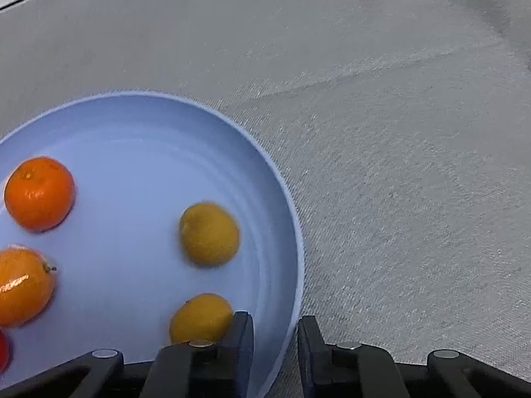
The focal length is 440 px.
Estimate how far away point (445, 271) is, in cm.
19.7
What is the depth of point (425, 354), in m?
0.179
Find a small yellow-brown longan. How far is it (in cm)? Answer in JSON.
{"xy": [209, 234], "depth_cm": 18.7}
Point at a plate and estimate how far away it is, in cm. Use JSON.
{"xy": [140, 157], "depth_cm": 22.4}
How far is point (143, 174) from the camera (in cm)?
22.0
